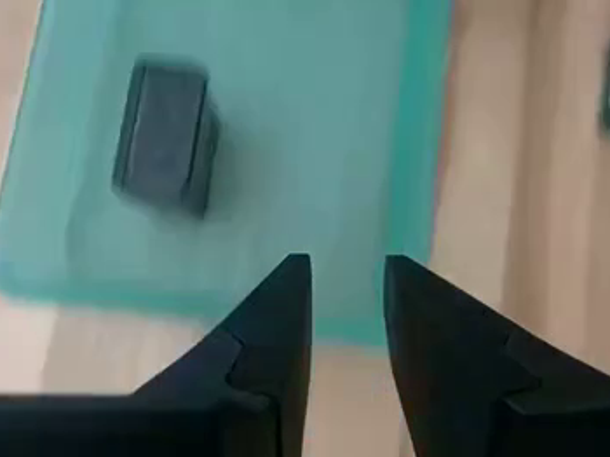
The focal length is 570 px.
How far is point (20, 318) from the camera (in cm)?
29.3
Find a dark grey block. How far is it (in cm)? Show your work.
Location: (164, 135)
Endpoints: (158, 206), (180, 63)
Apparent span = √((180 - 158)² + (206 - 63)²) = 145 px
Physical span ≈ 5.9 cm
Distance = focal length × physical span / apparent span = 570 × 5.9 / 145 = 23.2 cm
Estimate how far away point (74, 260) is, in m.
0.30
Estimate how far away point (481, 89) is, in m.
0.33
